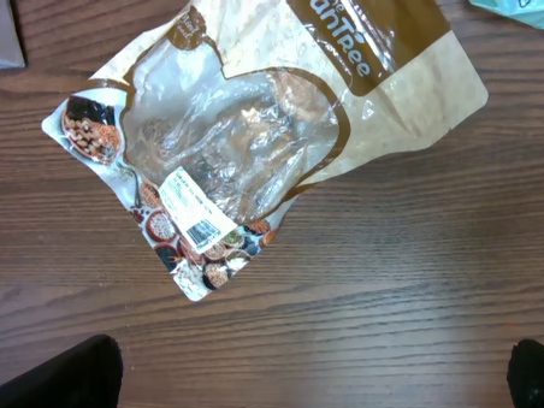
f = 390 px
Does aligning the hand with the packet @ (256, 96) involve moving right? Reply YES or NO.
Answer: NO.
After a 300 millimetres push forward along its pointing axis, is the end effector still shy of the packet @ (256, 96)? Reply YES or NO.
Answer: NO.
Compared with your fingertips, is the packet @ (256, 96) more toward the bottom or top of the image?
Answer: Top.
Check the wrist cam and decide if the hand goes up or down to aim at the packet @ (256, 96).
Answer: Up.
